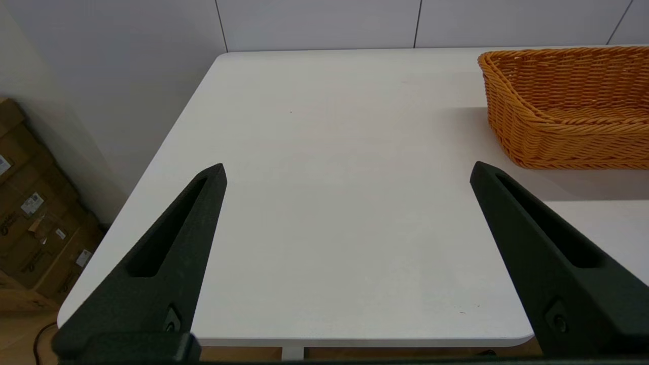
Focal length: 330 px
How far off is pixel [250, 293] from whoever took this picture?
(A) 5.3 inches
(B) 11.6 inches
B
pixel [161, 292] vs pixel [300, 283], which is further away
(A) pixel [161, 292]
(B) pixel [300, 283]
B
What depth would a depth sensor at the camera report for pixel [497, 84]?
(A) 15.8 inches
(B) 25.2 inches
A
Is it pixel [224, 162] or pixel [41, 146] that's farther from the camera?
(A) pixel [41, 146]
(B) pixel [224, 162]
A
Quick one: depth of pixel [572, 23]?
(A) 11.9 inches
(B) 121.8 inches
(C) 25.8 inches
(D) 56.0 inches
C
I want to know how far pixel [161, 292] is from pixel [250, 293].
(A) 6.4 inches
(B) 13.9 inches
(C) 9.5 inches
C
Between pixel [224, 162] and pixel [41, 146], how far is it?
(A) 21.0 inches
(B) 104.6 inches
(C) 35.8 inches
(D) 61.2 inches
C
